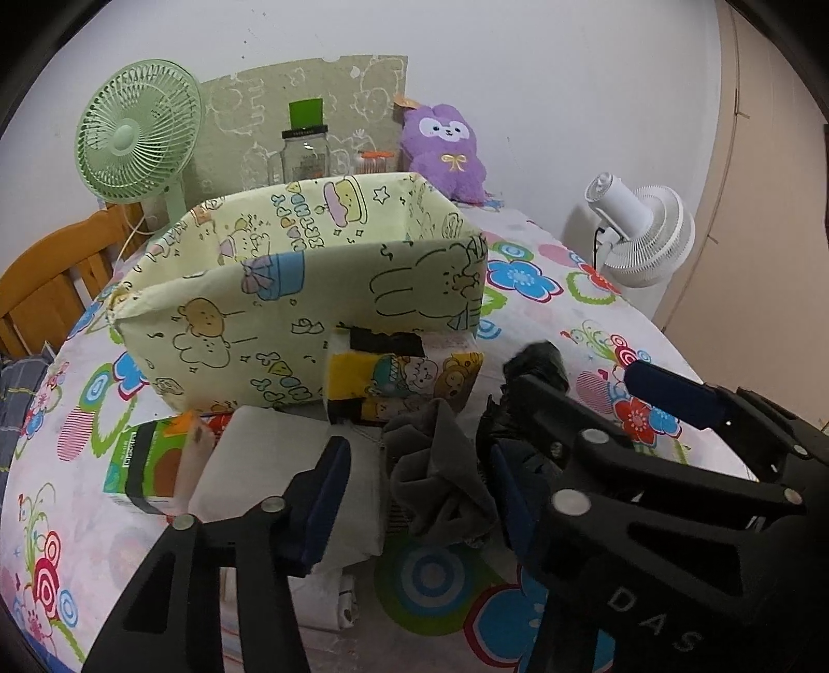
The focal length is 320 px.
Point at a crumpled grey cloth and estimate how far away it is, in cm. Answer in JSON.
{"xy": [441, 477], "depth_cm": 9.7}
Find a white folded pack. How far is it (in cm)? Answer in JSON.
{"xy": [249, 466], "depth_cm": 12.4}
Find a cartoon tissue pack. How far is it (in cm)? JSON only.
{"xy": [404, 378], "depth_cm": 14.4}
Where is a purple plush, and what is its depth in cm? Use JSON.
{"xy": [446, 150], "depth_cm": 44.0}
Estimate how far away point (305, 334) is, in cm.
14.6
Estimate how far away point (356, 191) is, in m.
0.233
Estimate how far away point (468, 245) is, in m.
0.133
